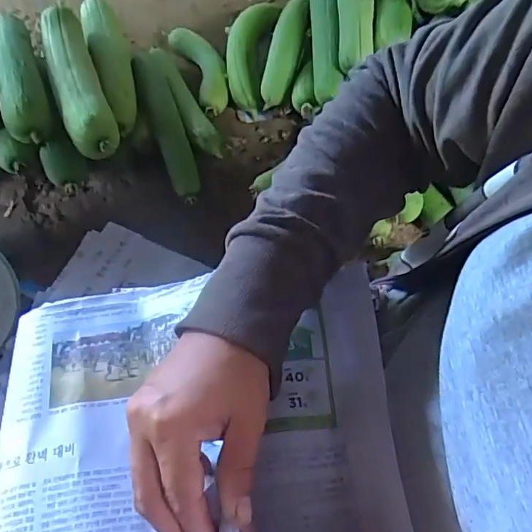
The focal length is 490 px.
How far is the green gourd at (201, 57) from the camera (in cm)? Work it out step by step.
Edge pixels: (177, 27), (222, 113)
Real size ≈ 17.8 cm
Size in pixels = √((222 - 177)² + (113 - 27)²) = 97 px
Distance = focal length · real size / size in pixels = 490 · 17.8 / 97 = 89.9 cm
